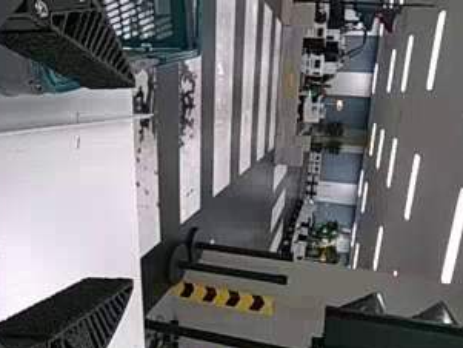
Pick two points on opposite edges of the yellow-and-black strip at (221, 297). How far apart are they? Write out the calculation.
Real size: about 77.0 cm
Opposite edges: (176, 289), (271, 306)
Size in the image = sqrt((271 - 176)^2 + (306 - 289)^2) = 97 px
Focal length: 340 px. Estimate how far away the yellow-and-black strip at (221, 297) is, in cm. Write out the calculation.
Depth = focal length * real size / size in the image = 340 * 77.0 / 97 = 269.9 cm
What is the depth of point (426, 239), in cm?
500.1
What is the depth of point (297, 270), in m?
3.046
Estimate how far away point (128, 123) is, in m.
0.594
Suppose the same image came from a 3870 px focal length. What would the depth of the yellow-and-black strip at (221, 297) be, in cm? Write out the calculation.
Depth = focal length * real size / size in the image = 3870 * 77.0 / 97 = 3072.1 cm
